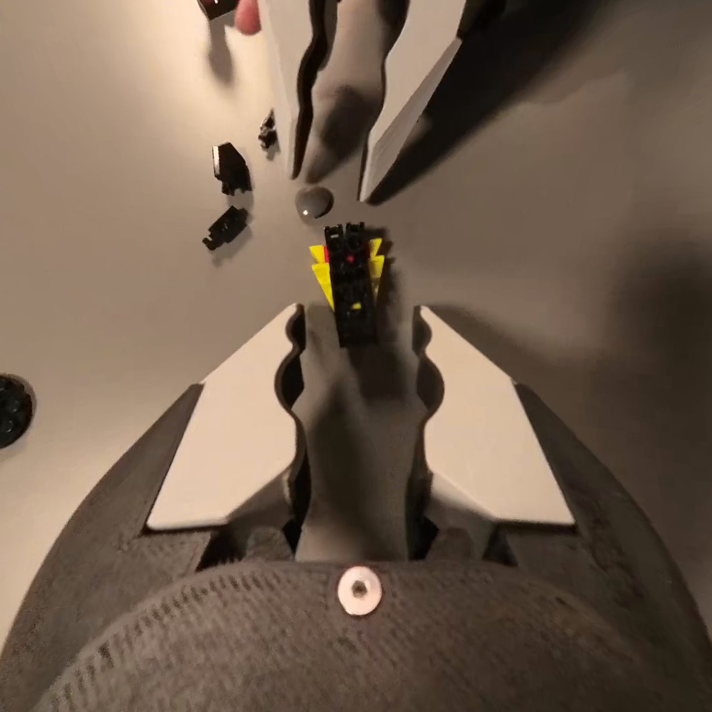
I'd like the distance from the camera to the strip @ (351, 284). Approximately 14.1cm
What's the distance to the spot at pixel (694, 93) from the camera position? Approximately 17.1cm
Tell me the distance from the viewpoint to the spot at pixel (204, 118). Approximately 17.8cm
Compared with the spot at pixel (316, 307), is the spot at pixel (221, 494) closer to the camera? Yep
